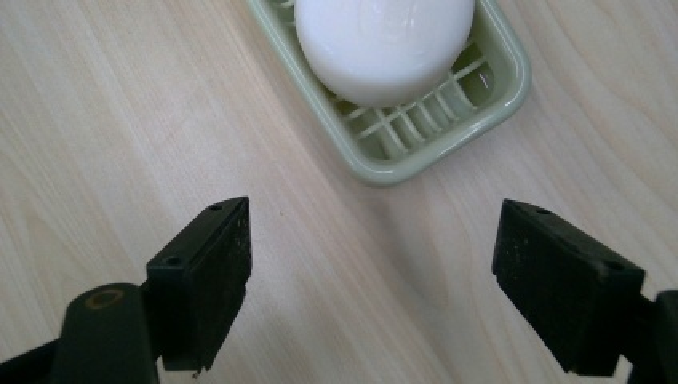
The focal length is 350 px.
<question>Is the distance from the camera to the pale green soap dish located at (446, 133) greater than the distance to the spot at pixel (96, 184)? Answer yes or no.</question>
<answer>no</answer>
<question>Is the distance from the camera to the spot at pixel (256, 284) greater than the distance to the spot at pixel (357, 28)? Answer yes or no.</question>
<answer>yes</answer>
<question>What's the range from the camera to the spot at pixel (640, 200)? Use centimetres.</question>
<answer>Maybe 16.8 cm.</answer>
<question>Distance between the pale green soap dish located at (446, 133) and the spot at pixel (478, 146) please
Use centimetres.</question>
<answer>Roughly 4.1 cm in a straight line.</answer>
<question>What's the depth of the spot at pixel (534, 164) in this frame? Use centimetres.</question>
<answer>Looks like 17.0 cm.</answer>
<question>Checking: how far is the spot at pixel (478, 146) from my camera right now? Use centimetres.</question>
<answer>Somewhere near 17.1 cm.</answer>
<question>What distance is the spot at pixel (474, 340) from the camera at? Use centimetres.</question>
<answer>Looks like 17.6 cm.</answer>
